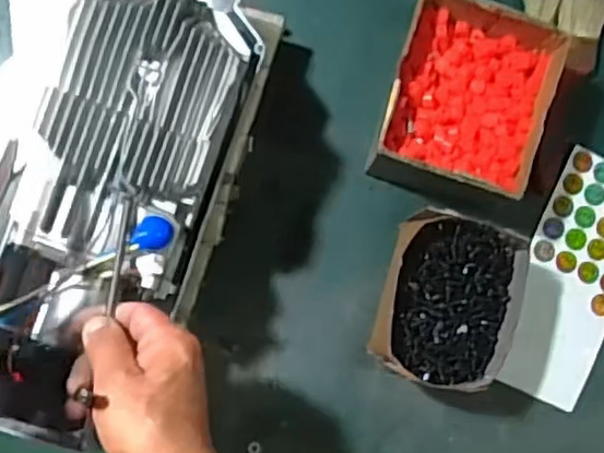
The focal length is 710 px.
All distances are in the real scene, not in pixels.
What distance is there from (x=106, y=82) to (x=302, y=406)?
0.35 m

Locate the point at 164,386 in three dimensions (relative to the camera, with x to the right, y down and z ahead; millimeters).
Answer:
(-81, 95, 419)

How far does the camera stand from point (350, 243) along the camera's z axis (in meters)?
0.68

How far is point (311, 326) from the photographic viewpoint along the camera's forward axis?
68.2cm

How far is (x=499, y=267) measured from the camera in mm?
639

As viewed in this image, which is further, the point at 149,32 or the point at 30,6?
the point at 30,6

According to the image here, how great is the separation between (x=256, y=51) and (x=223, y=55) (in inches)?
2.43

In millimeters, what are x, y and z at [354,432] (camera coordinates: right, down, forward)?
(51, 200, 674)

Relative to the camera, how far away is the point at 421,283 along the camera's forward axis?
24.74 inches

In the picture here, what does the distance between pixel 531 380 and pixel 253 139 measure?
35.9 cm

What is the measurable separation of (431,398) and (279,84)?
0.34 metres

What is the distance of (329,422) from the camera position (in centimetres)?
67.5

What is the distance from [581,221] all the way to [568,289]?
2.81 inches

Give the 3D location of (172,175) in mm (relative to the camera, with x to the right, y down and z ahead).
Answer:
(-91, -35, 512)

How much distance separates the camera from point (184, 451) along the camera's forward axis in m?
0.41

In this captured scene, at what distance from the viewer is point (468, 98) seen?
0.65m

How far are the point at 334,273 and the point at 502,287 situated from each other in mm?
158

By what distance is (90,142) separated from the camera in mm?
508

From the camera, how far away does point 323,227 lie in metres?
0.68

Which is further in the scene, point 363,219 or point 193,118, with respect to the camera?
point 363,219

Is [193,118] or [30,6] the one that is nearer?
[193,118]
